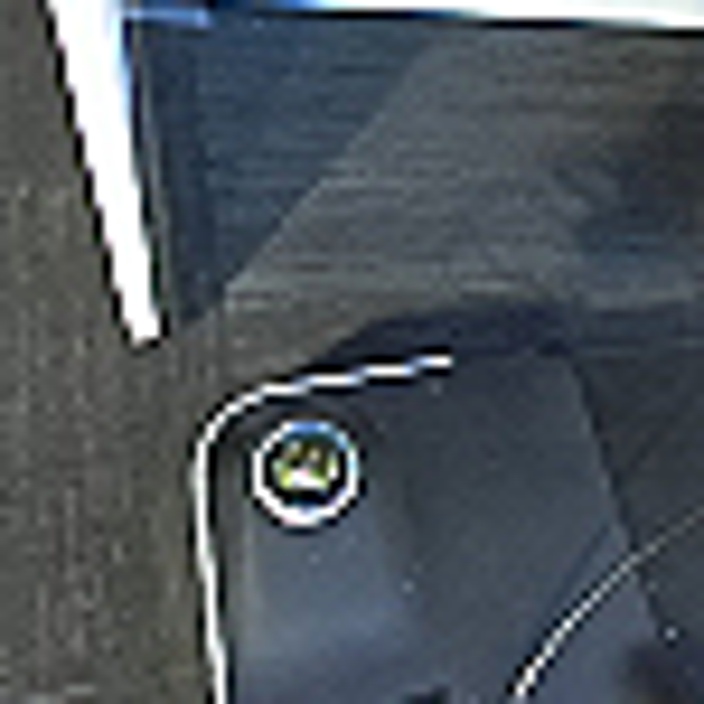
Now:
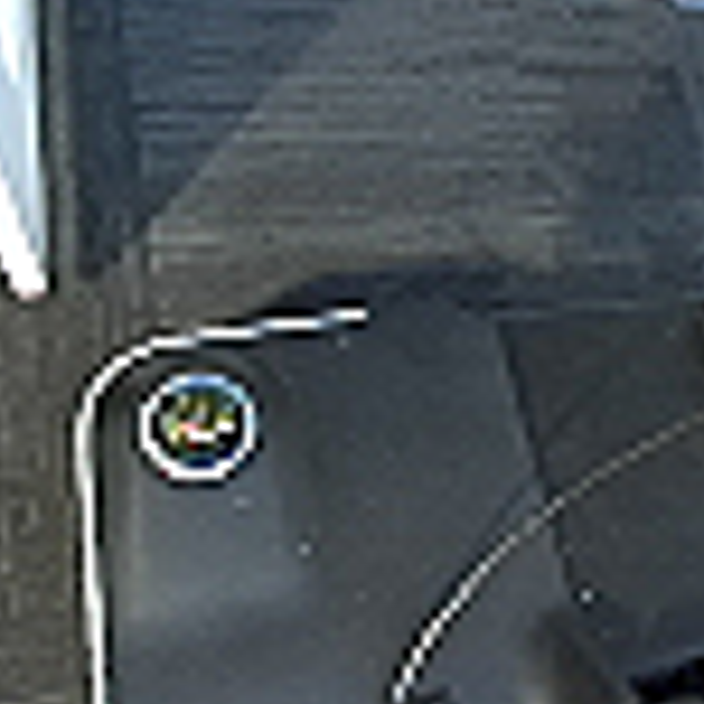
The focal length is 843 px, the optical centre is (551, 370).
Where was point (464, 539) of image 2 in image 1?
[555, 577]
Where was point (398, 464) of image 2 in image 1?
[491, 505]
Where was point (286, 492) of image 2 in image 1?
[388, 534]
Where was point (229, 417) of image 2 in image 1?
[334, 463]
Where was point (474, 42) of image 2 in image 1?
[525, 88]
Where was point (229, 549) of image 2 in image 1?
[338, 589]
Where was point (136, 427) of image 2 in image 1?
[249, 473]
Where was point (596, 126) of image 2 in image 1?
[643, 167]
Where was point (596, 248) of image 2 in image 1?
[646, 286]
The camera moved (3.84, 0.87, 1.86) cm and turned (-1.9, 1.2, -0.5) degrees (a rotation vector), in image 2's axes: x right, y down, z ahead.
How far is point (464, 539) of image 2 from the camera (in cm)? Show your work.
Same point in image 1: (555, 577)
Lens distortion: small
Corrected for the turn = (555, 577) rotated by (1.9, -1.2, 0.5) degrees = (536, 548)
Disparity in x = 536 - 464 = 72 px
Pixels from centre = 536 - 551 = -15 px
Depth = (focal length * move right - pixels from centre * move ahead) / disparity = (843 * 3.84 - (-15) * 1.86) / 72 = (3237.12 - (-27.9)) / 72 = 3265.02 / 72 = 45.3 cm
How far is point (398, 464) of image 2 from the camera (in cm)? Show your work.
Same point in image 1: (491, 505)
Lens distortion: small
Corrected for the turn = (491, 505) rotated by (1.9, -1.2, 0.5) degrees = (472, 476)
Disparity in x = 472 - 398 = 74 px
Pixels from centre = 472 - 551 = -79 px
Depth = (focal length * move right - pixels from centre * move ahead) / disparity = (843 * 3.84 - (-79) * 1.86) / 74 = (3237.12 - (-146.94)) / 74 = 3384.06 / 74 = 45.7 cm
